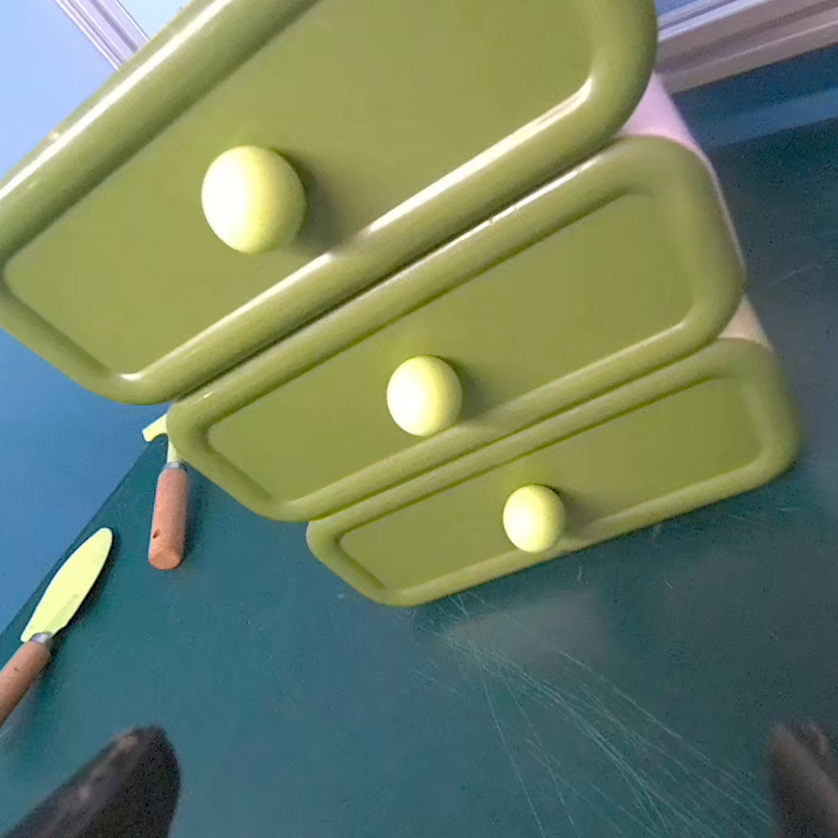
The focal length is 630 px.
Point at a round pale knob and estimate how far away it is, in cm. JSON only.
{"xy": [249, 183], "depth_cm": 14.7}
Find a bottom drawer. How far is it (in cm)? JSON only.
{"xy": [689, 434], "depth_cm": 22.3}
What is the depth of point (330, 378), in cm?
20.8
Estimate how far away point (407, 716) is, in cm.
27.5
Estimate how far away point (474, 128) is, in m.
0.148
